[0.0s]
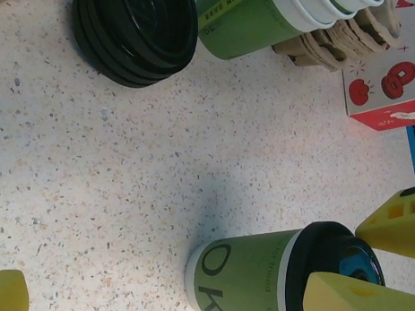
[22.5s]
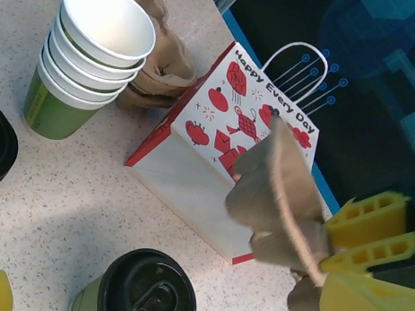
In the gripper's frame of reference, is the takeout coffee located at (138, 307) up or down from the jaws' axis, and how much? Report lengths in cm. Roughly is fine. The up/down offset of the takeout coffee located at (138, 307) from the tool axis, in the tool frame, is 14 centimeters down.
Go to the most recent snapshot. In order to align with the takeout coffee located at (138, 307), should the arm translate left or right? With respect to the fingers, the takeout coffee located at (138, 307) is located on the left.
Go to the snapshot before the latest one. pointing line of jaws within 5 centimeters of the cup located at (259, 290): nope
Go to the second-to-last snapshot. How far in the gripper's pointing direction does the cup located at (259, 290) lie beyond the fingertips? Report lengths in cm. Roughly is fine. The remaining forward travel before the fingers are even with the cup located at (259, 290) is 8 centimeters.
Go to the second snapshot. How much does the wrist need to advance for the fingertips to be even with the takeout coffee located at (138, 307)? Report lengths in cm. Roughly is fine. The fingertips would draw level with the takeout coffee located at (138, 307) after a forward move of 11 centimeters.
